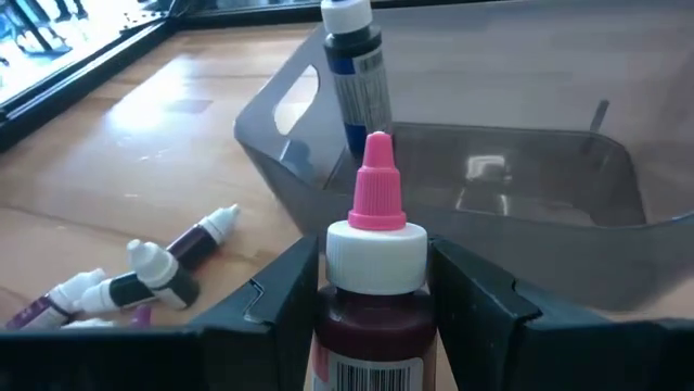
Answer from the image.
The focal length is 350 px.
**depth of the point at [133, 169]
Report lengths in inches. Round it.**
12 in.

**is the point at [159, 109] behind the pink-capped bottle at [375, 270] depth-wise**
Yes.

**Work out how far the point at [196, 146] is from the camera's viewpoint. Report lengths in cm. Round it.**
31 cm.

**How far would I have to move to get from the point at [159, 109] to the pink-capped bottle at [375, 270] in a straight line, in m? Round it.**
0.37 m.

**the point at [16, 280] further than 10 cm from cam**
Yes.

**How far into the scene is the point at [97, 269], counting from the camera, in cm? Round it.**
21 cm.

